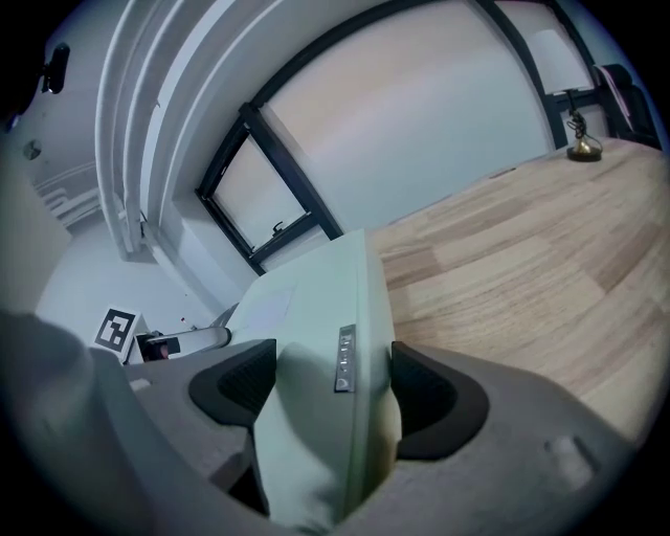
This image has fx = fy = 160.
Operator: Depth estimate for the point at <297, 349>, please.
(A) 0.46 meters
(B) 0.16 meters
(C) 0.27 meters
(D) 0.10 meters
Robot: (D) 0.10 meters
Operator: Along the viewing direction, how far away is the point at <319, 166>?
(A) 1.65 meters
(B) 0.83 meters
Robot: (B) 0.83 meters
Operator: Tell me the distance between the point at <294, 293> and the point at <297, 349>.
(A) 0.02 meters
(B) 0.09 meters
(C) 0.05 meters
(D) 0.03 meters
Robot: (C) 0.05 meters
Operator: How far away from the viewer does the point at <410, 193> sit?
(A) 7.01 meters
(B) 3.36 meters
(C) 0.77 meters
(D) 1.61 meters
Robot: (C) 0.77 meters
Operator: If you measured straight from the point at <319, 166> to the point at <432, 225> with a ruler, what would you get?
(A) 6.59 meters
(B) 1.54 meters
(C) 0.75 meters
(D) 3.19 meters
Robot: (C) 0.75 meters
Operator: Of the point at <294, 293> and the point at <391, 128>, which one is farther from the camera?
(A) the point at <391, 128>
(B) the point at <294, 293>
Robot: (A) the point at <391, 128>
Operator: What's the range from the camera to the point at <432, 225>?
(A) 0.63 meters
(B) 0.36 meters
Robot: (B) 0.36 meters
